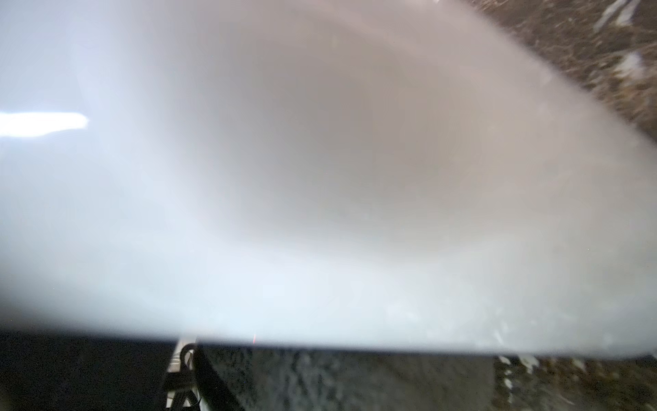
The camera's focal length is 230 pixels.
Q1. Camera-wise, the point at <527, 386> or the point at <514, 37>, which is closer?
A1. point at <527, 386>

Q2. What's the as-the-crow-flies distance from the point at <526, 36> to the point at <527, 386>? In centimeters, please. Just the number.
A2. 20.6

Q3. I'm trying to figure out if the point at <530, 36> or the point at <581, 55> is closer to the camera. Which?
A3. point at <581, 55>

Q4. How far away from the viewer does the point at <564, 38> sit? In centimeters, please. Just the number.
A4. 14.4

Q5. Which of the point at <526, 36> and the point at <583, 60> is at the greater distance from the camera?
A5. point at <526, 36>

